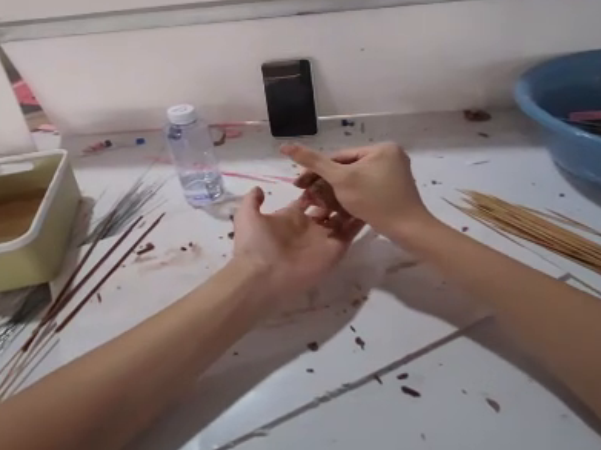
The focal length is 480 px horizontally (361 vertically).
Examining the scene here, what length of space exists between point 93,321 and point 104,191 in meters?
0.299

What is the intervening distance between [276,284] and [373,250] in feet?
0.509

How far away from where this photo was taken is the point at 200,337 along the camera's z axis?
0.394m

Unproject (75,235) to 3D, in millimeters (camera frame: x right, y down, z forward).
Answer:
(-295, 18, 610)

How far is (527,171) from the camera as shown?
662mm

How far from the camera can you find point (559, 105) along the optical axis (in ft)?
2.221

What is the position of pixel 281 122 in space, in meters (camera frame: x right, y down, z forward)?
(-0.030, -0.223, 0.749)

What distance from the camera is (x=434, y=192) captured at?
63.9 centimetres

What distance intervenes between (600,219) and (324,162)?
0.359 meters

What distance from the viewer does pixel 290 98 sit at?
727 mm

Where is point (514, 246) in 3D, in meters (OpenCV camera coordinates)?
(0.219, 0.023, 0.548)

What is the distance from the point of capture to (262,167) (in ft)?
2.363

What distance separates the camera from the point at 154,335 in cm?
37.7

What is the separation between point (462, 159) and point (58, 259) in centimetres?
56.2

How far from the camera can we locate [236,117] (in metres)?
0.826

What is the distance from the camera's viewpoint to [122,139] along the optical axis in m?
0.840

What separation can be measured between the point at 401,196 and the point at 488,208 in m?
0.232
